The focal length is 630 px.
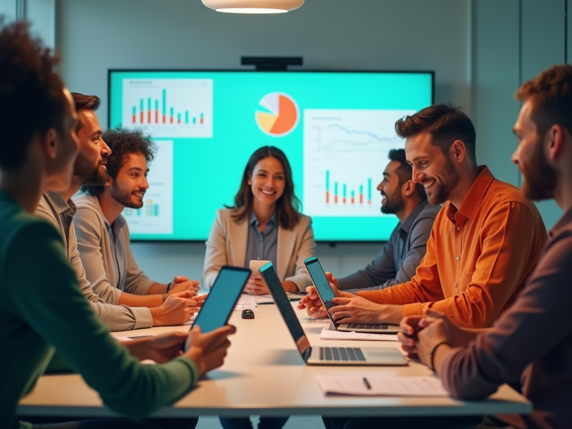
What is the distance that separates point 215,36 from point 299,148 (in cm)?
108

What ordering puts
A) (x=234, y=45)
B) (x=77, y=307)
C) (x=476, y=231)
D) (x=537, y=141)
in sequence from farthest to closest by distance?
1. (x=234, y=45)
2. (x=476, y=231)
3. (x=537, y=141)
4. (x=77, y=307)

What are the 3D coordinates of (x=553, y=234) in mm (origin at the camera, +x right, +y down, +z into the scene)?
(598, 44, 1415)

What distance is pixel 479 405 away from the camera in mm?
1360

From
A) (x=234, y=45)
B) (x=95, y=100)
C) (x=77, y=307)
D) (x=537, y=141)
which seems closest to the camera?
(x=77, y=307)

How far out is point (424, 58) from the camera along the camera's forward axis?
493 cm

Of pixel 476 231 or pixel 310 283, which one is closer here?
pixel 476 231

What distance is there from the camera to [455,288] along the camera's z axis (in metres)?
2.46

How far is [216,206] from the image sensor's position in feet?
16.0

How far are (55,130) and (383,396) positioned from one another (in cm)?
91

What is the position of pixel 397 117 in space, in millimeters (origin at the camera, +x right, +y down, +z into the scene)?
(852, -741, 4836)

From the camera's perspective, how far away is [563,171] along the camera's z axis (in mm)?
1424

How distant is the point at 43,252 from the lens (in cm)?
118

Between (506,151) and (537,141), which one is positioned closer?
(537,141)

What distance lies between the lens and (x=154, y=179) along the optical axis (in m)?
4.88

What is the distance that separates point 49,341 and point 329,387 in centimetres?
62

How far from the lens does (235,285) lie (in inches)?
61.4

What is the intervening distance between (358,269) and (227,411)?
145 inches

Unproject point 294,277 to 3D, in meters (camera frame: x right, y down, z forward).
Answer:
(0.05, 0.36, 3.55)

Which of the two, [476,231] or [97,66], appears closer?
[476,231]

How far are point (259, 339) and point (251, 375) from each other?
480 millimetres

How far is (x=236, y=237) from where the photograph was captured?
3.90 metres

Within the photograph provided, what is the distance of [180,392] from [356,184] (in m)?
3.64
